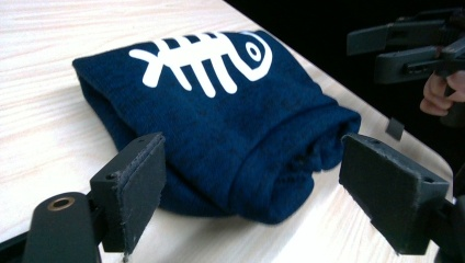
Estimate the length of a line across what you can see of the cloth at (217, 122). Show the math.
True size: about 16.1 cm
Edges: (131, 45), (304, 200)
Size in pixels = sqrt((304 - 131)^2 + (200 - 45)^2) = 232 px
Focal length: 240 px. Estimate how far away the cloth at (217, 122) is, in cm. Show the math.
Distance = focal length * true size / size in pixels = 240 * 16.1 / 232 = 16.7 cm
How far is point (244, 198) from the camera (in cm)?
12.8
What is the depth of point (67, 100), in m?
0.18
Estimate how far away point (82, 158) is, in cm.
15.6
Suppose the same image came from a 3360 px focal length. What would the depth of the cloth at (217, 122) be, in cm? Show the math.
Distance = focal length * true size / size in pixels = 3360 * 16.1 / 232 = 233.2 cm
